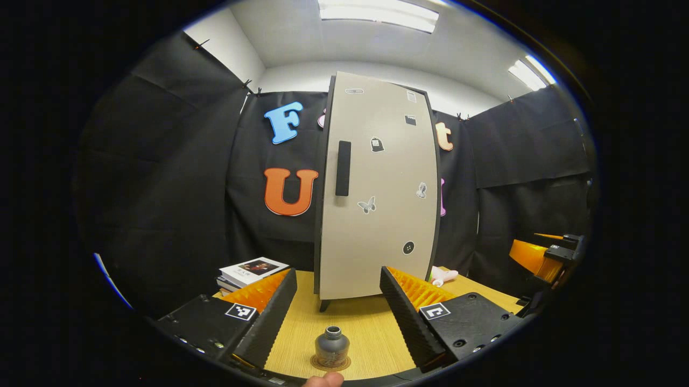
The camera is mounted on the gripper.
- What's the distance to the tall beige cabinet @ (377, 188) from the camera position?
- 43.2 cm
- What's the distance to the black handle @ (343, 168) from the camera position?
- 40.4 cm
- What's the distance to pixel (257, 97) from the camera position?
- 94.4 cm
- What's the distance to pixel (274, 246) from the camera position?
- 85.6 cm
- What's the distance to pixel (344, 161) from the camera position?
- 40.5 cm
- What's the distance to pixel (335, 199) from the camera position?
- 40.3 cm
